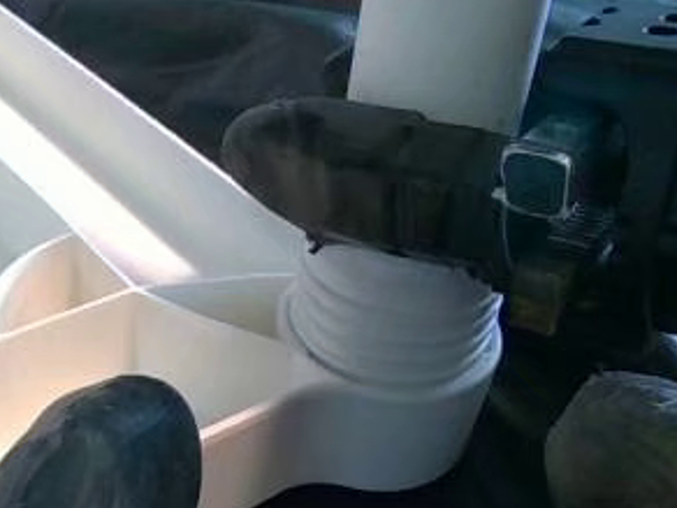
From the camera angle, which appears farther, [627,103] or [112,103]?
[112,103]

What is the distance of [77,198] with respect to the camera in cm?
28.4

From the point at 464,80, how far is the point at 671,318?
0.055 m

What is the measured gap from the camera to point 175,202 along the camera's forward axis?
10.69 inches

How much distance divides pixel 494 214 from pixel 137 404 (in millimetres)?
87

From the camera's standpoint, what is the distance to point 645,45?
6.52 inches

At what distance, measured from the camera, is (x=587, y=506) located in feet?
0.310

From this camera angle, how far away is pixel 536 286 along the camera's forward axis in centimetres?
16.1

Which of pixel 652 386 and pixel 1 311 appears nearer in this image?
pixel 652 386

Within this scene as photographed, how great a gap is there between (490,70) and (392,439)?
8.3cm

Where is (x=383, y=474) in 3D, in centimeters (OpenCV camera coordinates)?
(1.0, 5.0, 21.3)

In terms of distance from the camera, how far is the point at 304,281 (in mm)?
201

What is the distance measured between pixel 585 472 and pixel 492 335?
11.5 cm

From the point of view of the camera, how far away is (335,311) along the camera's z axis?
0.641 ft

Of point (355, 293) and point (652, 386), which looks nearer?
point (652, 386)

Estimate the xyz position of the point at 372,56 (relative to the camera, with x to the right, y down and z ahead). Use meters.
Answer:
(0.006, -0.035, 0.175)

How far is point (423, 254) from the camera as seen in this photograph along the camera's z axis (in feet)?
0.572

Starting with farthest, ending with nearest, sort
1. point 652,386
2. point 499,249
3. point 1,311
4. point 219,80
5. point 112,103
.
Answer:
point 219,80, point 112,103, point 1,311, point 499,249, point 652,386

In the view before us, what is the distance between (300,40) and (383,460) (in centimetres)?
19.7

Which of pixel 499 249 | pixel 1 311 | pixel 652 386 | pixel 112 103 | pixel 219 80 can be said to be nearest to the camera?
pixel 652 386

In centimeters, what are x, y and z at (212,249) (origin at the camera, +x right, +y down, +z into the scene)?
(-3.5, -0.1, 26.1)

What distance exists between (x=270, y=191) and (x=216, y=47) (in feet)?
0.653

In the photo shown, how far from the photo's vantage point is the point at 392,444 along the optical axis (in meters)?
0.207
